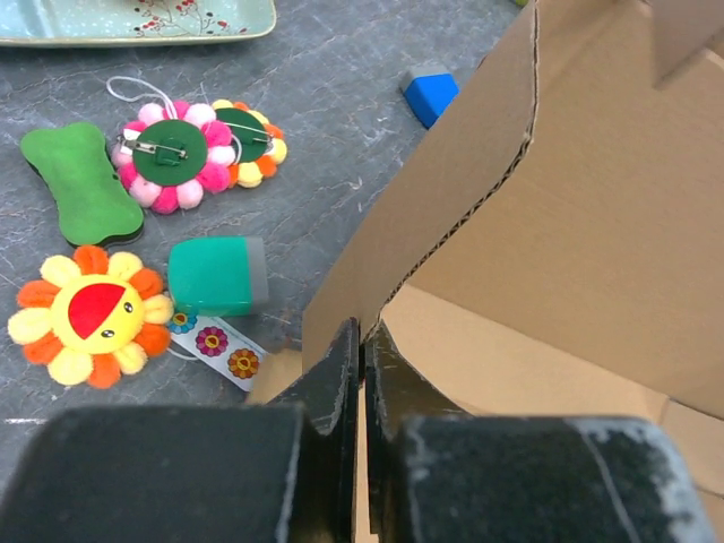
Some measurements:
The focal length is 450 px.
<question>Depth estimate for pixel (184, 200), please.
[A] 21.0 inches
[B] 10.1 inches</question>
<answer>B</answer>
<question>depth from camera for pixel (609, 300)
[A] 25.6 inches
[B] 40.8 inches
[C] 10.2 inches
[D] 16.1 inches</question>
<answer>C</answer>
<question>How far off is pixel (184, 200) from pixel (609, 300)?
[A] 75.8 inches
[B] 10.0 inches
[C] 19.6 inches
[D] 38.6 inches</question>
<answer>B</answer>
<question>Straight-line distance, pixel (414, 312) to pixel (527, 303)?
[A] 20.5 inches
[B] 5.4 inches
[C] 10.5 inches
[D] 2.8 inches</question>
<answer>D</answer>
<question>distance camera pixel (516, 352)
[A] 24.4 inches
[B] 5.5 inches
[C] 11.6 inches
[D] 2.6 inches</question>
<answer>C</answer>
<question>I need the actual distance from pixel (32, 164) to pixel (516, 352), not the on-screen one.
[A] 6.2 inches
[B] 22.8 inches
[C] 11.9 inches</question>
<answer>C</answer>
